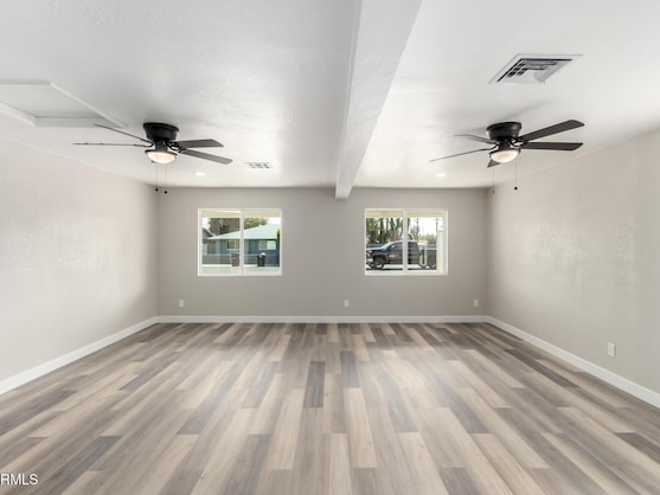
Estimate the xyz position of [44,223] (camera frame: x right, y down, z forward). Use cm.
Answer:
(-323, -27, 393)

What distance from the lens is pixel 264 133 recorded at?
128 inches

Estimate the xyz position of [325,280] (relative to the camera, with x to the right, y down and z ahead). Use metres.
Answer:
(-0.08, 0.60, 6.37)

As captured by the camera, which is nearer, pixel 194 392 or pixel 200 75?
pixel 200 75

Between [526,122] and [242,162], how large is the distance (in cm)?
318

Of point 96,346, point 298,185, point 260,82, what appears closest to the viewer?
point 260,82

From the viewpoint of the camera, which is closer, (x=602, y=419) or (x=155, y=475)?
(x=155, y=475)

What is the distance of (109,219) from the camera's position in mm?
5095

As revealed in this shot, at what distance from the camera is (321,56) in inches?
75.7

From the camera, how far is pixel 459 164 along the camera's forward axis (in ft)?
14.7

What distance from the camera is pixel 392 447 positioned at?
2401 millimetres

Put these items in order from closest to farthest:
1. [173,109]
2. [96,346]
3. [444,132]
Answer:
[173,109] → [444,132] → [96,346]

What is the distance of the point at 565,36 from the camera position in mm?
1749

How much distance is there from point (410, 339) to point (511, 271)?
204cm

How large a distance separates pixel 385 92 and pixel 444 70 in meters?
0.40

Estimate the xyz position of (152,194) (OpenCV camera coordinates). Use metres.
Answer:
(-3.20, -0.95, 6.23)

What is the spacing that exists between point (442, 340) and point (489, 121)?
337cm

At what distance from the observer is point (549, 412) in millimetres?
2895

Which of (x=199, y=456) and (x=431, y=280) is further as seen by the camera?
(x=431, y=280)

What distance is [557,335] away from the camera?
4.46 m

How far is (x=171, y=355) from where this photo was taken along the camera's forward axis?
4.50 meters

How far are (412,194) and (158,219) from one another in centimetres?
476

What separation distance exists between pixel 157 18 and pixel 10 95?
174 cm
